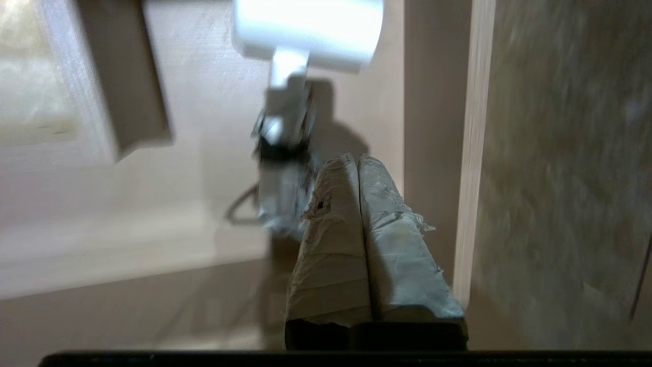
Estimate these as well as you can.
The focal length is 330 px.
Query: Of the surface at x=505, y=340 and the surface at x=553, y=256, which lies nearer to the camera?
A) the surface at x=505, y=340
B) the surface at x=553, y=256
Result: B)
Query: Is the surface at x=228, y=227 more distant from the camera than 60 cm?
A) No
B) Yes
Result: A)
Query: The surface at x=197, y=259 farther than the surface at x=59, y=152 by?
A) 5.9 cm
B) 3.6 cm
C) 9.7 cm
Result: A)
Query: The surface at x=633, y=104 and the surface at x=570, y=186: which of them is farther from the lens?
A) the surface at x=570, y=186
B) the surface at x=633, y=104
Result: A)
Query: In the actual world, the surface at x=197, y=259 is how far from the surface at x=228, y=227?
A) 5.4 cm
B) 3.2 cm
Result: A)
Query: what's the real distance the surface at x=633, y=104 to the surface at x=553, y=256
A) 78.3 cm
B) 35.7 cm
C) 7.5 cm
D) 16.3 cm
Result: D)
